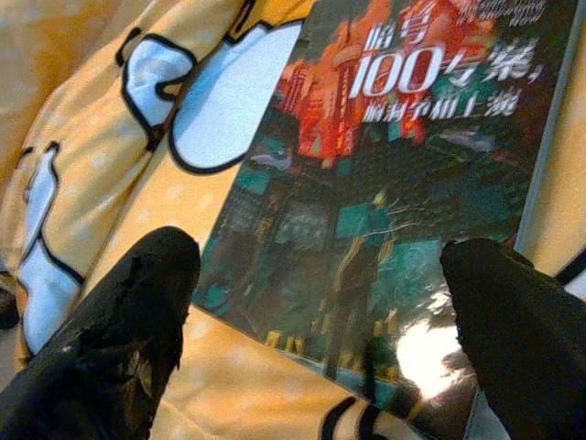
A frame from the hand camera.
Input: What's the camera depth reading for the surface at (510,240) in centimetres?
Output: 12.3 cm
Input: What's the camera depth reading for the surface at (133,106) in centimetres?
Output: 25.2 cm
Input: What's the camera depth reading for the surface at (490,80) in centimetres?
Output: 14.8 cm
Input: What's the camera depth reading for the surface at (544,409) in centimetres?
Output: 6.3 cm
Input: What's the camera depth reading for the surface at (82,263) in centimetres?
Output: 24.7 cm
Input: What's the camera depth reading for the surface at (420,141) in centimetres?
Output: 15.5 cm
